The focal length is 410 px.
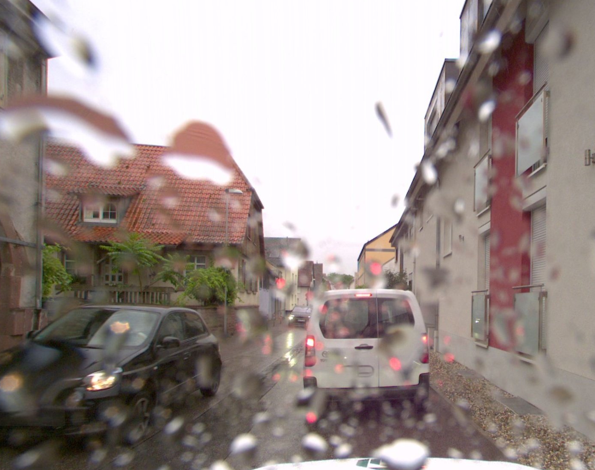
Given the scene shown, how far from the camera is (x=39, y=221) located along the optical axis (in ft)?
34.2

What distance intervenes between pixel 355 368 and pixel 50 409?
338cm

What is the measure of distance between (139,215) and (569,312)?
20.2 metres

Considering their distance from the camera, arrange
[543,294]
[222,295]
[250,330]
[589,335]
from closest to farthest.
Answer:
[589,335]
[543,294]
[222,295]
[250,330]

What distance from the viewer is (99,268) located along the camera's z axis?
20.6 metres

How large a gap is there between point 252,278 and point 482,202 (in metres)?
18.3

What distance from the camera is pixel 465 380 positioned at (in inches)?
297

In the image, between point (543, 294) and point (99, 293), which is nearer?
point (543, 294)

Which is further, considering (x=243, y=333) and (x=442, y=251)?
(x=243, y=333)

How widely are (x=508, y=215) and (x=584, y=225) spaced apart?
2569mm

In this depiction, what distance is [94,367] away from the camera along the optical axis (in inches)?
201

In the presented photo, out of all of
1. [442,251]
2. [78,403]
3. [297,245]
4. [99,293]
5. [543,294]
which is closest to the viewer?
[78,403]

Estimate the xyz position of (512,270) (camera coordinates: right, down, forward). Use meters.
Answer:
(3.74, 0.56, 6.65)

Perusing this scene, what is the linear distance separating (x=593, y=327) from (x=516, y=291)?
234 cm

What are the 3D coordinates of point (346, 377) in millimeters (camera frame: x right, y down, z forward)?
(654, 1861, 5285)

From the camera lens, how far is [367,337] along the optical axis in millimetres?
5352

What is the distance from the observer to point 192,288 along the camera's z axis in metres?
17.3

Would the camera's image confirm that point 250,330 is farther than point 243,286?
Yes

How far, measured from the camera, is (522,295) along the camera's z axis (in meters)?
6.12

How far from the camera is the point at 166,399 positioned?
5.29m

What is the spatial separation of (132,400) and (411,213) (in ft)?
55.8

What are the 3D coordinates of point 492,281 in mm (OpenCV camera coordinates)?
(3910, 880, 7709)

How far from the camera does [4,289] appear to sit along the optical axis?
9596 mm
